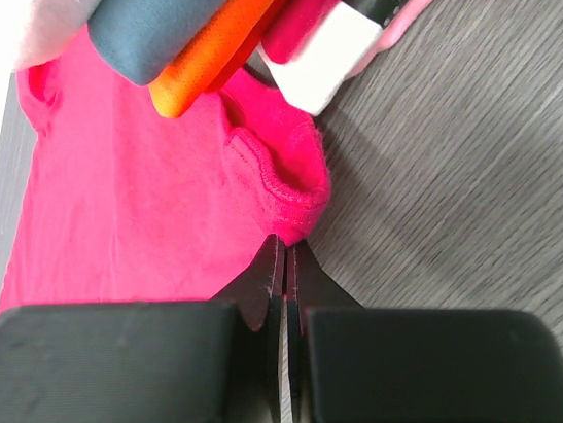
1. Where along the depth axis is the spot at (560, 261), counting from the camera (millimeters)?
122 mm.
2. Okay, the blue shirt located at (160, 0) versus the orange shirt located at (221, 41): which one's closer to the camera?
The blue shirt.
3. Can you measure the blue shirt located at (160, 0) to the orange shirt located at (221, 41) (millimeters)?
24 mm.
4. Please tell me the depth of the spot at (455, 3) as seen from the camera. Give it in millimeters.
138 mm.
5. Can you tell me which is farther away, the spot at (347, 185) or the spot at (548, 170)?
The spot at (347, 185).
